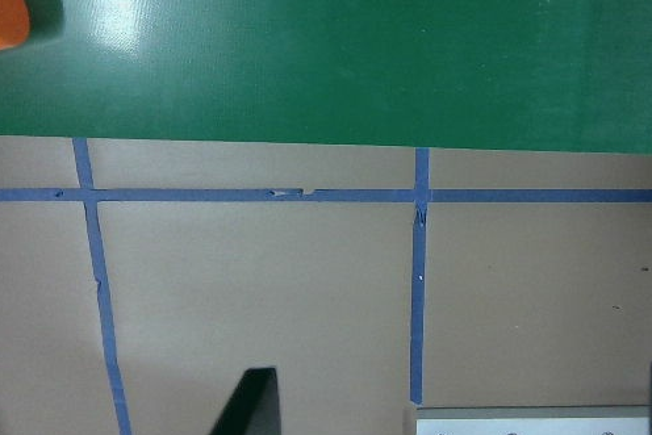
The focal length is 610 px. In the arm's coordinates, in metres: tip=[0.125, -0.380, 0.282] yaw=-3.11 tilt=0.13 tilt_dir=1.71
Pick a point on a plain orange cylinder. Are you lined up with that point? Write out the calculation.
Plain orange cylinder: at (11, 19)
Spot straight below the gripper: (426, 142)
Error right in the image ~ -0.227 m
Error up in the image ~ 0.094 m
Image right, in the arm's axes = (cos(yaw), sin(yaw)) = (cos(-3.11), sin(-3.11)) = (-1.000, -0.032)
Image up, in the arm's axes = (-sin(yaw), cos(yaw)) = (0.032, -1.000)
Move = error right * image right + error up * image up = -0.227 * (-1.000, -0.032) + 0.094 * (0.032, -1.000) = (0.230, -0.087) m
Goal = tip + move = (0.125, -0.380) + (0.230, -0.087) = (0.355, -0.467) m
Distance to move = sqrt(0.230**2 + (-0.087)**2) = 0.246 m
Lined up (within 0.02 m)? 0.246 >= 0.02, so no
